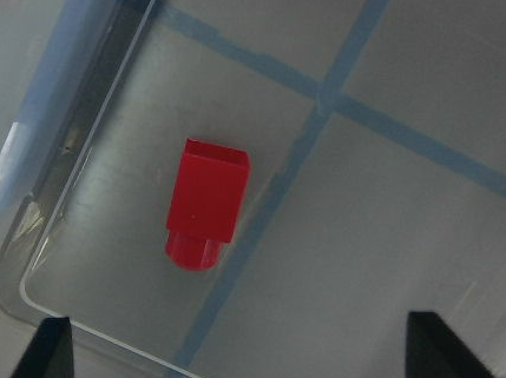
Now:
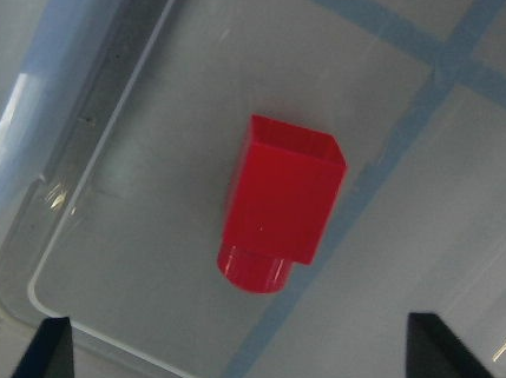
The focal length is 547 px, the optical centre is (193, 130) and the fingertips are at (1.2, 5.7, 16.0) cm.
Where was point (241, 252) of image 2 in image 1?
[181, 237]
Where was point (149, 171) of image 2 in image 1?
[113, 185]
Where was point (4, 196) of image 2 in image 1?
[0, 208]
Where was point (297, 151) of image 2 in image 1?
[215, 158]
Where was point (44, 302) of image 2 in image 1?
[33, 298]
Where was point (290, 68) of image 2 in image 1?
[213, 104]
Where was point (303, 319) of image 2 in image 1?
[238, 300]
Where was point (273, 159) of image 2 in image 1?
[200, 165]
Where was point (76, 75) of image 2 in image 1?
[57, 115]
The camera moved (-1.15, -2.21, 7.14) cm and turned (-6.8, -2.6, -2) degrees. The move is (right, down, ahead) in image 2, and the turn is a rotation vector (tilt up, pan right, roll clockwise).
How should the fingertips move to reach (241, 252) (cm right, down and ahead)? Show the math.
Match in image 1: (181, 237)
Lens distortion: small
Without the rotation = (181, 237) rotated by (6.8, 2.6, 2) degrees = (203, 171)
Disparity in y = 171 - 252 = -81 px
Pixels from centre = 171 - 130 = 41 px
Depth = (focal length * move down - pixels from centre * move ahead) / disparity = (547 * (-2.21) - 41 * 7.14) / (-81) = (-1208.87 - 292.74) / (-81) = -1501.61 / (-81) = 18.5 cm
Right of the camera = (x - centre x) * depth / focal length = (241 - 193) * 18.5 / 547 = 1.6 cm
Down from the camera = (y - centre y) * depth / focal length = (252 - 130) * 18.5 / 547 = 4.1 cm
Offset = (right, down, depth) - fingertips = (1.6, 4.1, 18.5) - (1.2, 5.7, 16.0) = (0.4, -1.6, 2.5) cm
Between the fingers? no
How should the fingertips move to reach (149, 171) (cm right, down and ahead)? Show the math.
Match in image 1: (113, 185)
Lens distortion: small
Without the rotation = (113, 185) rotated by (6.8, 2.6, 2) degrees = (138, 117)
Disparity in y = 117 - 171 = -54 px
Pixels from centre = 117 - 130 = -13 px
Depth = (focal length * move down - pixels from centre * move ahead) / disparity = (547 * (-2.21) - (-13) * 7.14) / (-54) = (-1208.87 - (-92.82)) / (-54) = -1116.05 / (-54) = 20.7 cm
Right of the camera = (x - centre x) * depth / focal length = (149 - 193) * 20.7 / 547 = -1.7 cm
Down from the camera = (y - centre y) * depth / focal length = (171 - 130) * 20.7 / 547 = 1.6 cm
Offset = (right, down, depth) - fingertips = (-1.7, 1.6, 20.7) - (1.2, 5.7, 16.0) = (-2.9, -4.1, 4.7) cm
Between the fingers? no
